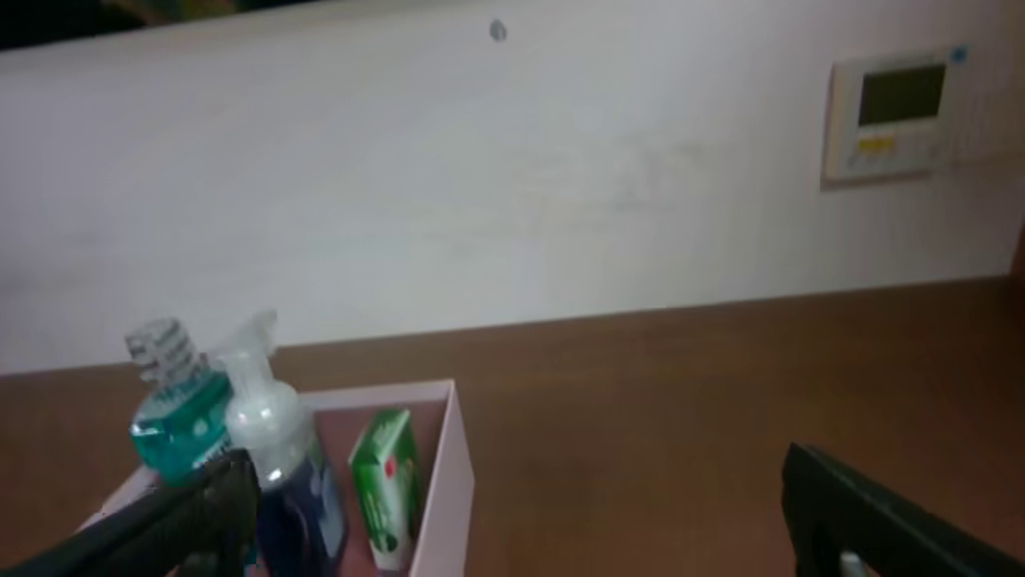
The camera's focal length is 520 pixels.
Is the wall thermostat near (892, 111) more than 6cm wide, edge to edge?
yes

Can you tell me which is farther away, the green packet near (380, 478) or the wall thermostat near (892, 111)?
the wall thermostat

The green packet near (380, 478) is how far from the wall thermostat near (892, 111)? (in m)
around 0.610m

